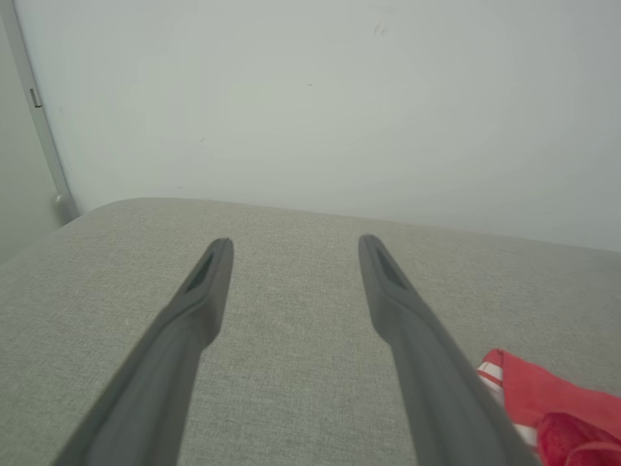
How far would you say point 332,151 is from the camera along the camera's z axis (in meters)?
0.602

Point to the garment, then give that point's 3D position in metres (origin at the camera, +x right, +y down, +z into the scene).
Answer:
(577, 402), at (0.182, 0.116, 0.211)

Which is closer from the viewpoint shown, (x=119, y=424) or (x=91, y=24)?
(x=119, y=424)

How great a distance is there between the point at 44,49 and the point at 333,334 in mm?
756

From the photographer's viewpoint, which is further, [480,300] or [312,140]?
[312,140]

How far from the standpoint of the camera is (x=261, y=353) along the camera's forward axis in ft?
0.805

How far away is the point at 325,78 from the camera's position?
1.774 ft

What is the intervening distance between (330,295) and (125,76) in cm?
58.7

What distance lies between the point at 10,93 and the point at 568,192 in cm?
107.3

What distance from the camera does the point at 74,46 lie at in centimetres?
56.8

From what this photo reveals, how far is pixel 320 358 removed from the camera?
0.244 m

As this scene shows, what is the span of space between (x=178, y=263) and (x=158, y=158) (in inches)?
16.71

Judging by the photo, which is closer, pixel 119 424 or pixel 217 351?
pixel 119 424

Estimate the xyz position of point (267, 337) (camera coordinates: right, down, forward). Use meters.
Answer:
(-0.035, 0.084, 0.258)

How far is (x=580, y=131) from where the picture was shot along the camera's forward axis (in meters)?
0.530

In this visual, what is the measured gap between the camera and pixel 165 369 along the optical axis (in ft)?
0.209

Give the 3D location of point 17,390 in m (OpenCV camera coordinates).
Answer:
(-0.199, 0.108, 0.209)

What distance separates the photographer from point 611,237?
61.8 cm
